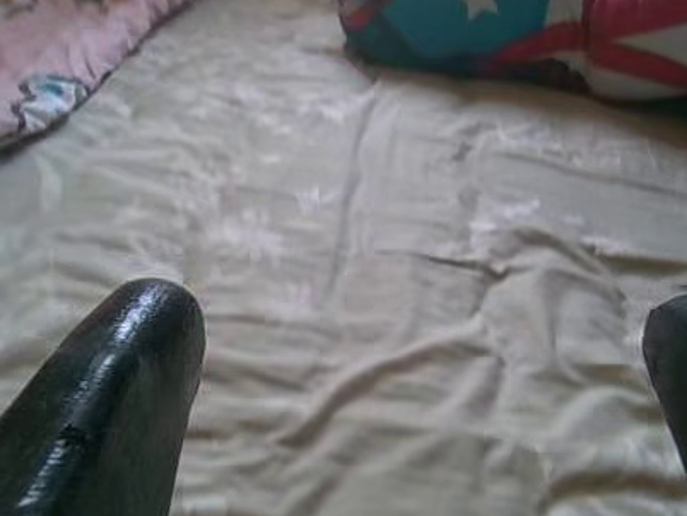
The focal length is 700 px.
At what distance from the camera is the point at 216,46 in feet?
3.467

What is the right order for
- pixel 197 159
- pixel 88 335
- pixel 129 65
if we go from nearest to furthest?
pixel 88 335 < pixel 197 159 < pixel 129 65

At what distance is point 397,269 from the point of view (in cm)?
67.4

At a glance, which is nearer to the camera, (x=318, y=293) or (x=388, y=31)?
(x=318, y=293)

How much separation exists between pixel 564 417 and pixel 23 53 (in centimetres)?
76.6

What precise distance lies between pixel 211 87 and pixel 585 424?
2.161ft

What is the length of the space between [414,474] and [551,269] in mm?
324

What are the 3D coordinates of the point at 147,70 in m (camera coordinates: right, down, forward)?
(-0.263, -0.251, 0.945)

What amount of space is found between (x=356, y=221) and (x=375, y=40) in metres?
0.465

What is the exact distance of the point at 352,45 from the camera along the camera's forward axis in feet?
3.763

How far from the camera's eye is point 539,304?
0.657m

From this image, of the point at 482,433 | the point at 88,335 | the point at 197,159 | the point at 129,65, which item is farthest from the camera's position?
the point at 129,65

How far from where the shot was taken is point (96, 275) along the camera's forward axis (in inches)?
23.38

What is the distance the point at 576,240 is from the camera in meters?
0.766

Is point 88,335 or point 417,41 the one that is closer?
point 88,335

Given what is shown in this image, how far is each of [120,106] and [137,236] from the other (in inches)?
10.83

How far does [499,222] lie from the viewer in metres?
0.771

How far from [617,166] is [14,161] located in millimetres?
737

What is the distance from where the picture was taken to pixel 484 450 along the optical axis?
497 mm

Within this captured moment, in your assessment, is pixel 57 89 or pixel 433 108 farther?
pixel 433 108

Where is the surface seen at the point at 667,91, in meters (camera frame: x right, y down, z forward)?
(0.498, -0.257, 1.038)

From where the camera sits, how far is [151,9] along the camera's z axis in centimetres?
103.3

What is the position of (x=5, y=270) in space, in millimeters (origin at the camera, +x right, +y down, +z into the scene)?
(-279, 11, 580)
